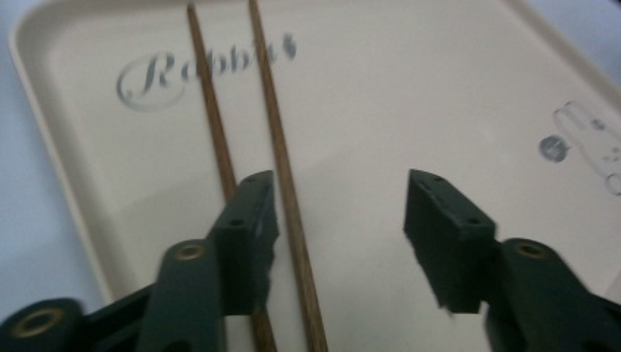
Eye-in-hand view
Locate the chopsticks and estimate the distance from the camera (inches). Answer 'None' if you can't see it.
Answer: 276,147, 6.1 inches
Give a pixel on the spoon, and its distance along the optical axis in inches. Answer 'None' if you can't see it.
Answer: None
